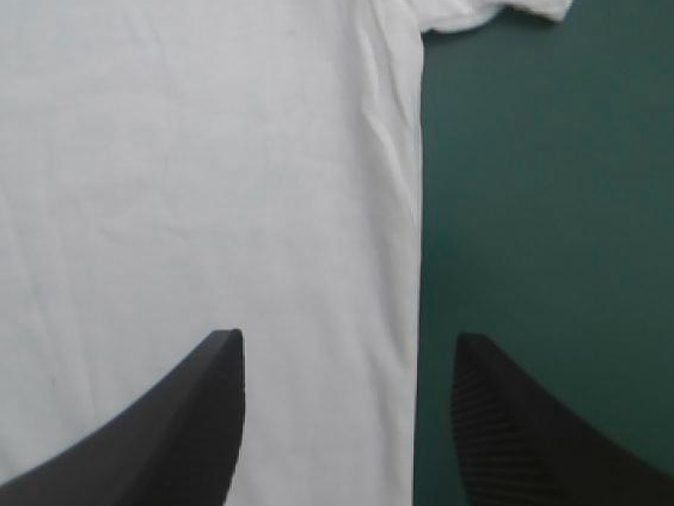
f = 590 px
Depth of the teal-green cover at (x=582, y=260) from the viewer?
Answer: 24.3 cm
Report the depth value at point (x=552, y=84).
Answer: 23.9 cm
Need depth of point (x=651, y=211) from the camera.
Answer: 24.0 cm
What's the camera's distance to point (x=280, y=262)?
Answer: 25.0 cm
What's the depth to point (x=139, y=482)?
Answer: 7.0 cm
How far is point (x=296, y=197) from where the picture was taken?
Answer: 24.8 cm
